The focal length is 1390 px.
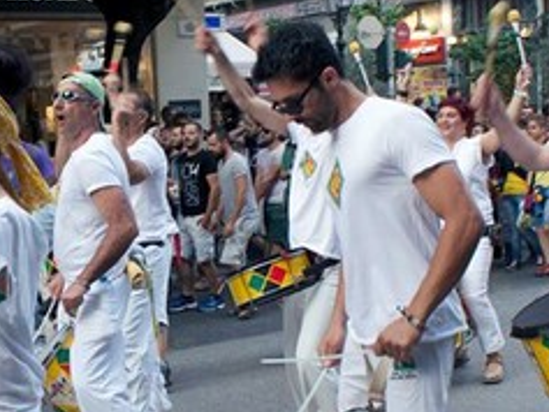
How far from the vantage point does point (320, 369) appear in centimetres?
587

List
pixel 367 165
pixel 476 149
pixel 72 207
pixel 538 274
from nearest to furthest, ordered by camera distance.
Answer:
pixel 367 165
pixel 72 207
pixel 476 149
pixel 538 274

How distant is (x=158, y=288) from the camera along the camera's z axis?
7.79 metres

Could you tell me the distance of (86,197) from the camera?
6.01 m

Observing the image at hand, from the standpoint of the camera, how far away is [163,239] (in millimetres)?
7806

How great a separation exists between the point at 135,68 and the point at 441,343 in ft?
40.4

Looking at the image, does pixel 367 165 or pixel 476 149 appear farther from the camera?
pixel 476 149

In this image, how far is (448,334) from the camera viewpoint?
4.11m

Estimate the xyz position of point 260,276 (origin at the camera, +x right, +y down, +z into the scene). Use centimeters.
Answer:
(-8, 40, 788)

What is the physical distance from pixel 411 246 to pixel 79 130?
233cm

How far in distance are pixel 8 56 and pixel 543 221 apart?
10.8 m

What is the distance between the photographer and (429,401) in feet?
13.3

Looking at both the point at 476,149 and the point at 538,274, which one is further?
the point at 538,274

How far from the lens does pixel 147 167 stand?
7.61 meters

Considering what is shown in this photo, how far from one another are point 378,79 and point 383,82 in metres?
0.64

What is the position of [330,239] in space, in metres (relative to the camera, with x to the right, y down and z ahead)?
(0.24, 0.15, 6.13)

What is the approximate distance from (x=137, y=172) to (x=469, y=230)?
3.64 meters

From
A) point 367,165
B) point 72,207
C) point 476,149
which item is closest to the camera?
point 367,165

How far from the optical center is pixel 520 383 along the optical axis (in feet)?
28.1

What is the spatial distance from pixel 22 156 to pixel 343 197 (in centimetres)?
115

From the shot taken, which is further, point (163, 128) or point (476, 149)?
point (163, 128)

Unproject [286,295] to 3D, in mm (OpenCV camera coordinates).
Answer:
(63, 492, 7723)

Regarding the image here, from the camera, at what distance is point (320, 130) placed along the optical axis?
4.25 metres
